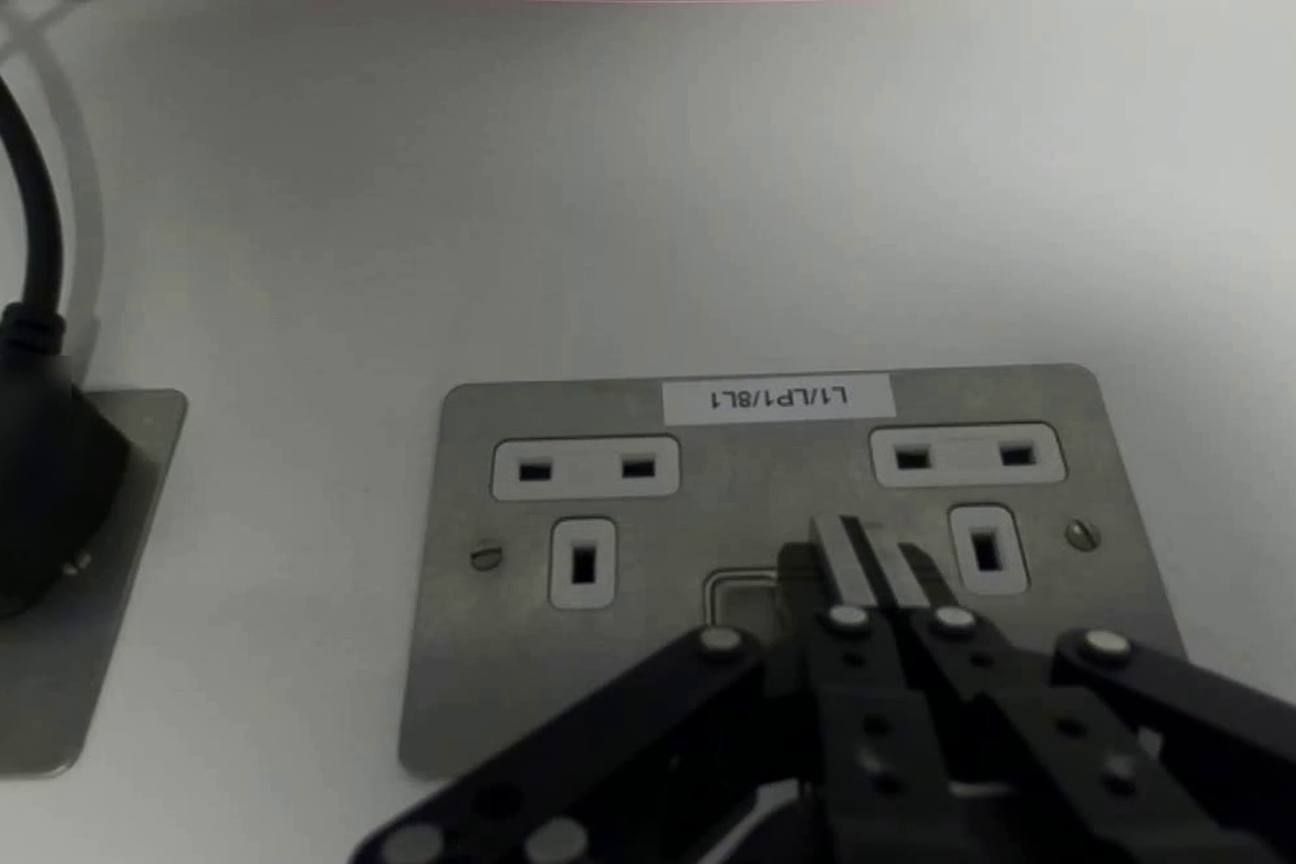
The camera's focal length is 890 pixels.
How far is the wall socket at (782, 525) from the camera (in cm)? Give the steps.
Real size ≈ 14.9 cm
Opposite edges: (419, 587), (1124, 468)
Size in the image = √((1124 - 419)² + (587 - 468)²) = 715 px
Distance from the camera = focal length · real size / size in the image = 890 · 14.9 / 715 = 18.5 cm
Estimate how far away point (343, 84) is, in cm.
26.1
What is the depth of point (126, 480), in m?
0.20
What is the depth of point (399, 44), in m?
0.27
